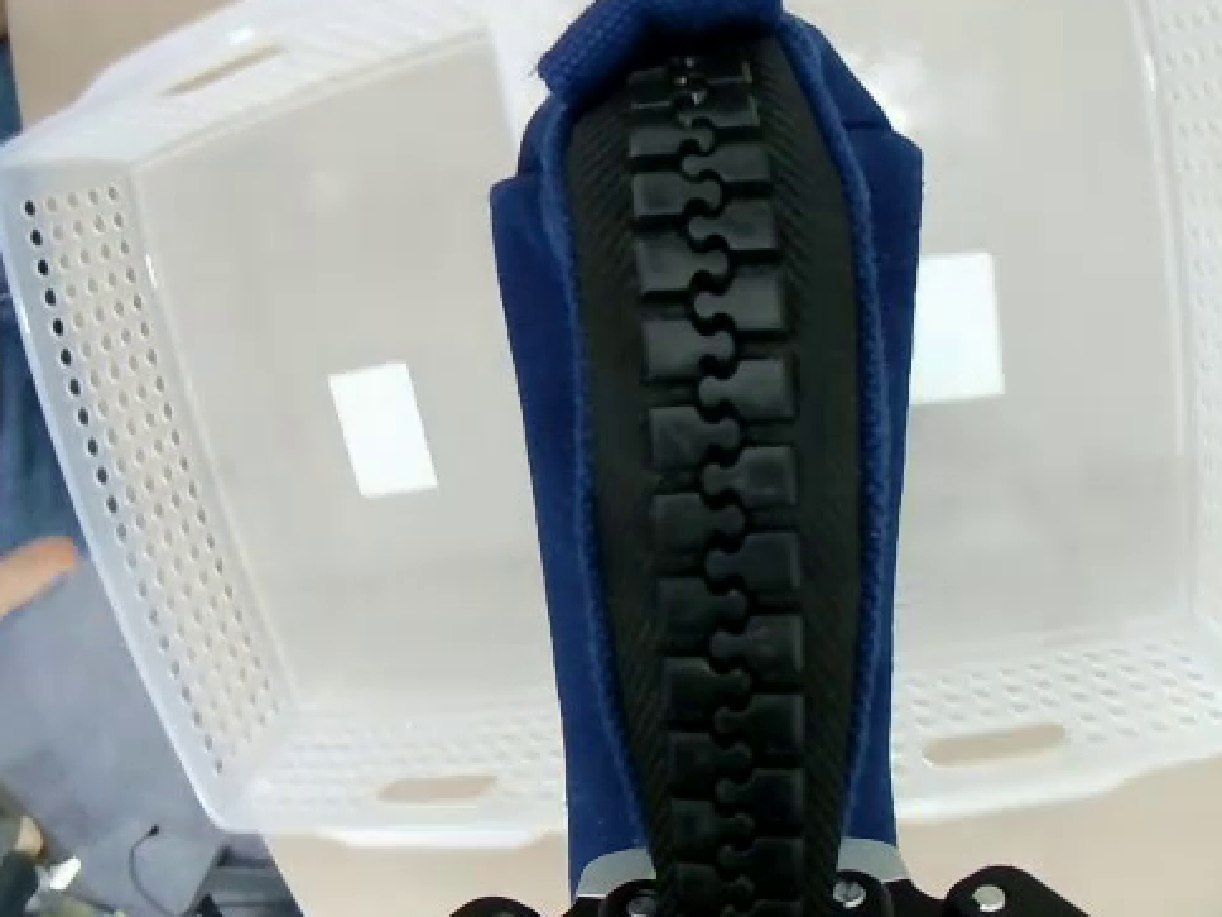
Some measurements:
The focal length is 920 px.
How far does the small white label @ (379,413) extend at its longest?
51 millimetres
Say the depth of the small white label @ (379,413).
342 millimetres
